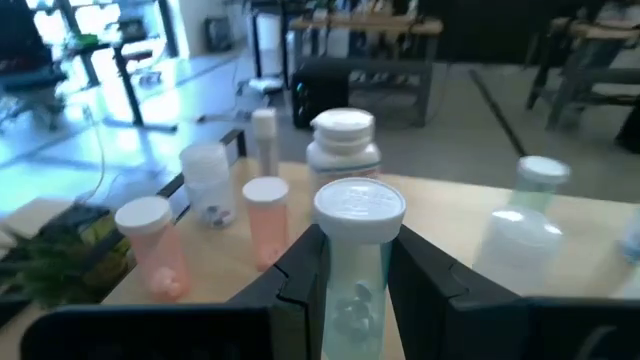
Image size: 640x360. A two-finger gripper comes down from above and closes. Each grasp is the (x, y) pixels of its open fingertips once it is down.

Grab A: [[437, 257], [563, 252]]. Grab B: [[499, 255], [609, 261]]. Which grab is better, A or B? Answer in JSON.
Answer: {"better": "A", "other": "finger_hits_object"}

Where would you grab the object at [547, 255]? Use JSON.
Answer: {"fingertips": [[460, 242], [564, 287]]}

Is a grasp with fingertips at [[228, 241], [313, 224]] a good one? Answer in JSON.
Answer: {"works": true}

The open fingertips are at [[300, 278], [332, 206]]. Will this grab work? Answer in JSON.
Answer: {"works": false, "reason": "misses"}

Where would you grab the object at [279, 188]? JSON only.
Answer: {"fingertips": [[238, 208], [298, 253]]}

